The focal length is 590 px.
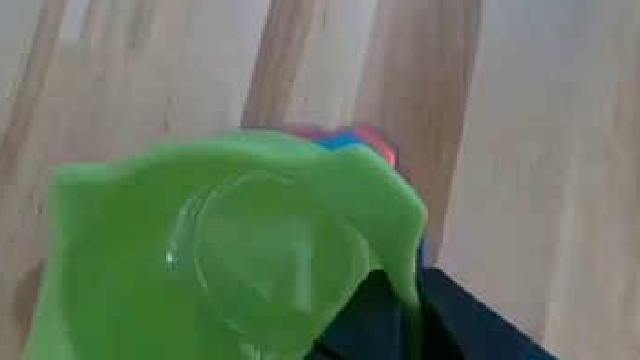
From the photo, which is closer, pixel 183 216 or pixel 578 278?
pixel 183 216

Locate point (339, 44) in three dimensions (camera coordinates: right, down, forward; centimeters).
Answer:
(0.9, -5.6, 24.9)

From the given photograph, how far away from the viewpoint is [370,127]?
241 mm

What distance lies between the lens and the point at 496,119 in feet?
0.774

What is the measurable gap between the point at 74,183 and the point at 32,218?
0.173m

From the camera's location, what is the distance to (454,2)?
0.809ft

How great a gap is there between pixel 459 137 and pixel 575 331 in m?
0.087

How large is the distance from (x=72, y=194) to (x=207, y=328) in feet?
0.138

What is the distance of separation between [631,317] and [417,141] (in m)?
0.106

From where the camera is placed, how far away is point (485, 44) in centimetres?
24.2

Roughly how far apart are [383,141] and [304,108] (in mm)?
35

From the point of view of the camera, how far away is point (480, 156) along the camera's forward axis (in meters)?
0.234

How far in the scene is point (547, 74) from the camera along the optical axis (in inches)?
9.31

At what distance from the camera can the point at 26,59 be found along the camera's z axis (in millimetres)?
265

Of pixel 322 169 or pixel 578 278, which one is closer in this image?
pixel 322 169

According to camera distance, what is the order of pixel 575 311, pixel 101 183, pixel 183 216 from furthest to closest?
pixel 575 311, pixel 183 216, pixel 101 183

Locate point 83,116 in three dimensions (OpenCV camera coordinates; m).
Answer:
(-0.100, -0.027, 0.257)

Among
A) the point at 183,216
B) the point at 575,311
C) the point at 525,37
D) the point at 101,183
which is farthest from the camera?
the point at 525,37

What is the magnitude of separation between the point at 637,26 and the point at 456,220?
10.9 centimetres

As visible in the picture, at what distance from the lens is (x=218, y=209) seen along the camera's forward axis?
0.123m

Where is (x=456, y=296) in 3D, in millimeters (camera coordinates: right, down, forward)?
(21, 18, 91)

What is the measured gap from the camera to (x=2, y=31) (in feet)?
0.882

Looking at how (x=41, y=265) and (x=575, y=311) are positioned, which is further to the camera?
(x=41, y=265)
